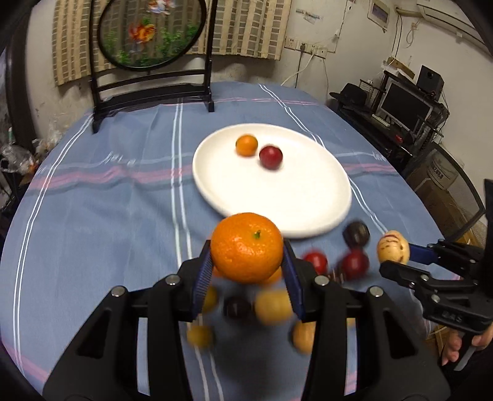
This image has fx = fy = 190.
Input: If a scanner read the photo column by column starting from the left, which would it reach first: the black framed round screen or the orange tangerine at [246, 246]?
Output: the black framed round screen
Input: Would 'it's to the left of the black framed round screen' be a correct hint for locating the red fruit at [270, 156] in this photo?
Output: no
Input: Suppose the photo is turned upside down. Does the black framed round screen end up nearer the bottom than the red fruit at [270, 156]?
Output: yes
